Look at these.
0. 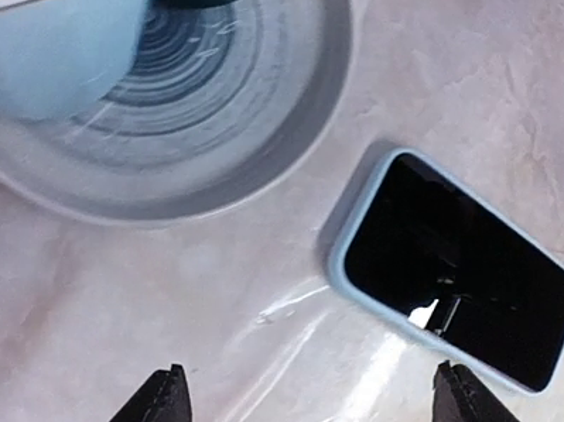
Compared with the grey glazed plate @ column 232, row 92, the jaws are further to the right in the image.
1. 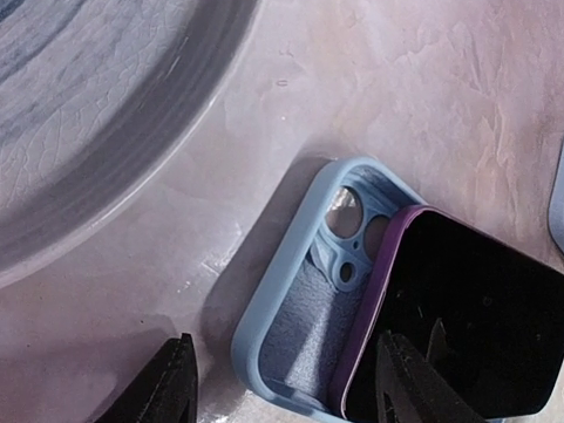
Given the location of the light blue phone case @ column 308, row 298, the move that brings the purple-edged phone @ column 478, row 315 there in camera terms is 6 centimetres left, 2 centimetres up and 1 centimetre back.
